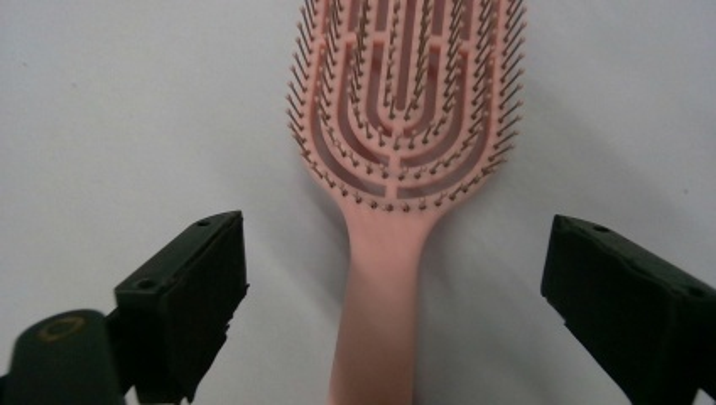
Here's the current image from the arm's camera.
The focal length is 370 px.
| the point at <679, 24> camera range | 12.8 centimetres |
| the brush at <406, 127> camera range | 11.5 centimetres |
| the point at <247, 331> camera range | 12.9 centimetres |
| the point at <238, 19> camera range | 14.0 centimetres |
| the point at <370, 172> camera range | 11.1 centimetres |
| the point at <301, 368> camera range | 12.7 centimetres |
